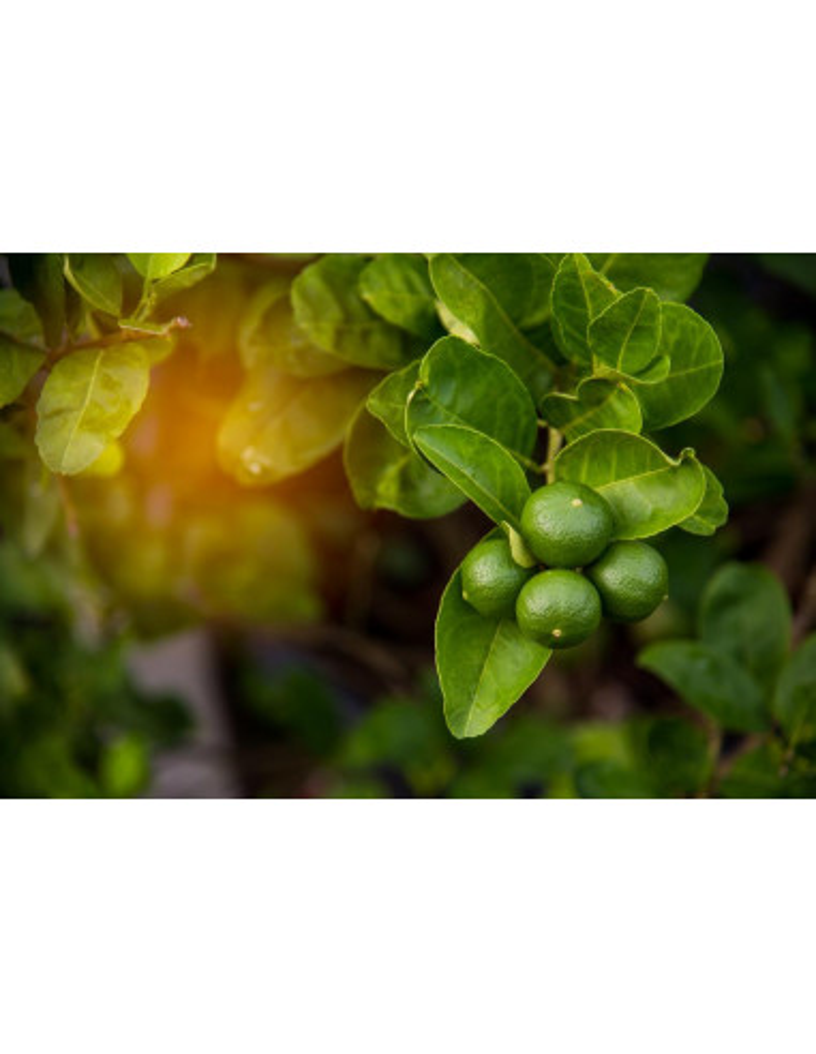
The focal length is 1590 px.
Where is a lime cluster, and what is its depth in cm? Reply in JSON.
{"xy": [566, 570], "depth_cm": 70.8}
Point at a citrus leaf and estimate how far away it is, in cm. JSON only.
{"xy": [480, 663], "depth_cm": 73.6}
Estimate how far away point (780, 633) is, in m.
1.054
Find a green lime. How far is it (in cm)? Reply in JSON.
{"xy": [566, 525], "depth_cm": 69.7}
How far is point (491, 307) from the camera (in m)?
0.798
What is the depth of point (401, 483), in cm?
82.2
